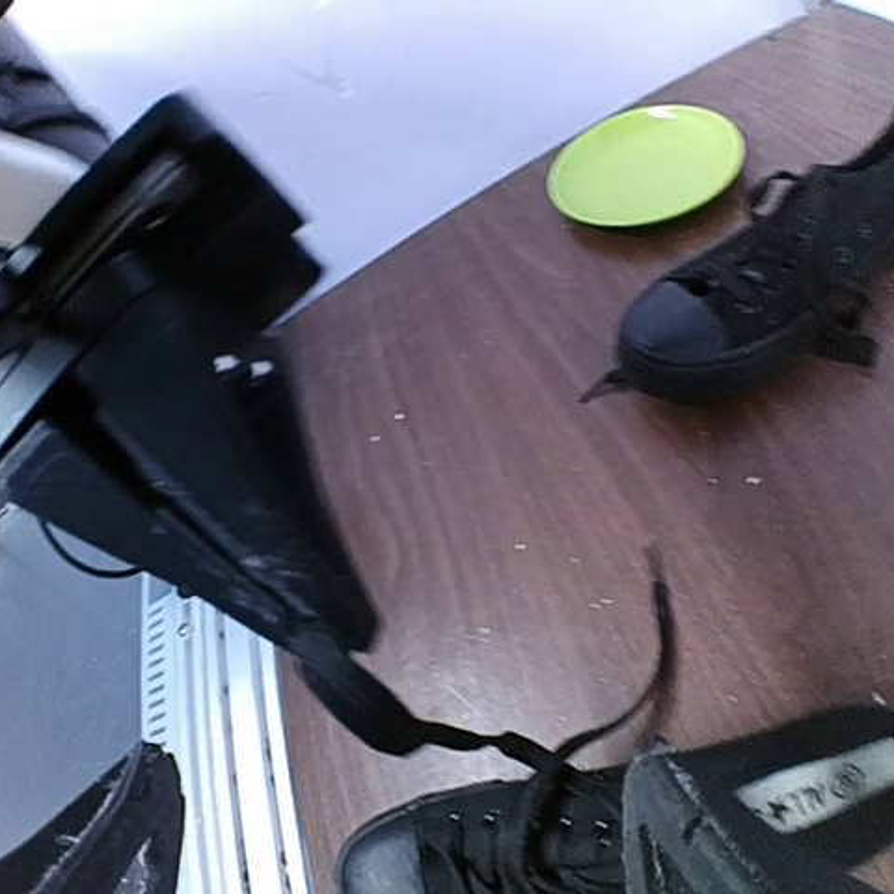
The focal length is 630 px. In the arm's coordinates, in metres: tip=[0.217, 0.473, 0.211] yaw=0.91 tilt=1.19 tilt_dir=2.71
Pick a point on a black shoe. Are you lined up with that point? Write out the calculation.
Black shoe: at (775, 293)
Where the gripper would land if lowered vertically: (630, 833)
Gap right in the picture ≈ 0.141 m
Gap up in the picture ≈ 0.212 m
Picture right, in the arm's axes = (cos(yaw), sin(yaw)) = (cos(0.91), sin(0.91)) = (0.614, 0.790)
Picture up, in the arm's axes = (-sin(yaw), cos(yaw)) = (-0.790, 0.614)
Move = gap right × picture right + gap up × picture up = 0.141 × (0.614, 0.790) + 0.212 × (-0.790, 0.614) = (-0.081, 0.242) m
Target = tip + move = (0.217, 0.473) + (-0.081, 0.242) = (0.136, 0.715) m
Length of the move = √((-0.081)² + 0.242²) = 0.255 m
Lined up (within 0.02 m)? 0.255 ≥ 0.02, so no
